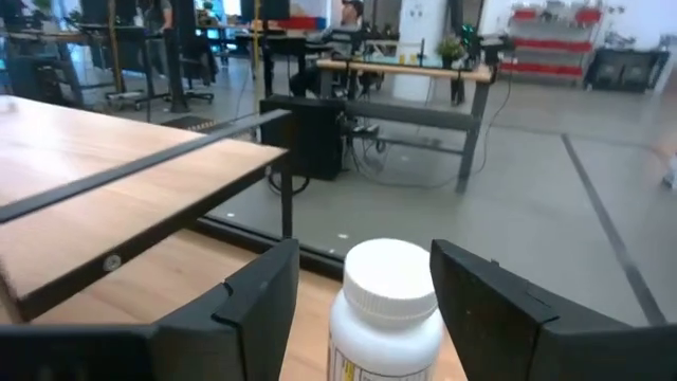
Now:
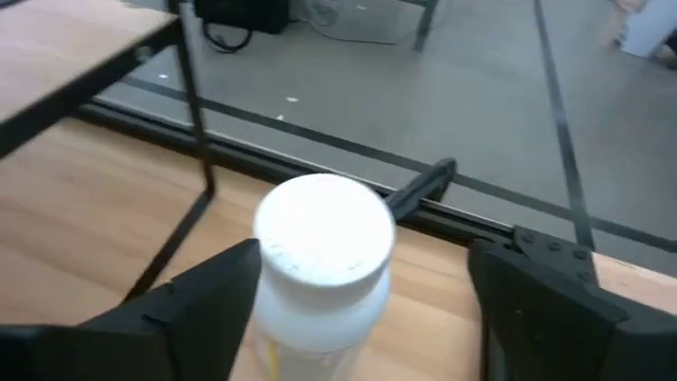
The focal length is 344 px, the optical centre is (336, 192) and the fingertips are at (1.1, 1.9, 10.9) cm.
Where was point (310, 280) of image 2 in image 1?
[381, 295]
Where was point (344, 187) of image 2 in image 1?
[402, 248]
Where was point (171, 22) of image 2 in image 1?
[285, 151]
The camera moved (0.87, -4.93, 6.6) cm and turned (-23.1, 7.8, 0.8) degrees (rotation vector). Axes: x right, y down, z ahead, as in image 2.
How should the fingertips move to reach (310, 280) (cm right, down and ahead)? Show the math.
In image 1: (381, 295)
Lens distortion: small
Without the rotation = (381, 295) rotated by (23.1, -7.8, -0.8) degrees = (333, 152)
Shift in y = 152 − 280 = -128 px
Pixels from centre = 152 − 192 = -40 px
Depth = (focal length × move down − pixels from centre × move ahead) / shift = (344 × (-4.93) − (-40) × 6.6) / (-128) = (-1695.92 − (-264)) / (-128) = -1431.92 / (-128) = 11.2 cm
Right of the camera = (x − centre x) × depth / focal length = (310 − 336) × 11.2 / 344 = -0.8 cm
Down from the camera = (y − centre y) × depth / focal length = (280 − 192) × 11.2 / 344 = 2.9 cm
Offset = (right, down, depth) − fingertips = (-0.8, 2.9, 11.2) − (1.1, 1.9, 10.9) = (-1.9, 1.0, 0.3) cm
Between the fingers? maybe
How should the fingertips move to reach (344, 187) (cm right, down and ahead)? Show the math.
In image 1: (402, 248)
Lens distortion: small
Without the rotation = (402, 248) rotated by (23.1, -7.8, -0.8) degrees = (354, 107)
Shift in y = 107 − 187 = -80 px
Pixels from centre = 107 − 192 = -85 px
Depth = (focal length × move down − pixels from centre × move ahead) / shift = (344 × (-4.93) − (-85) × 6.6) / (-80) = (-1695.92 − (-561)) / (-80) = -1134.92 / (-80) = 14.2 cm
Right of the camera = (x − centre x) × depth / focal length = (344 − 336) × 14.2 / 344 = 0.3 cm
Down from the camera = (y − centre y) × depth / focal length = (187 − 192) × 14.2 / 344 = -0.2 cm
Offset = (right, down, depth) − fingertips = (0.3, -0.2, 14.2) − (1.1, 1.9, 10.9) = (-0.8, -2.1, 3.3) cm
Between the fingers? no
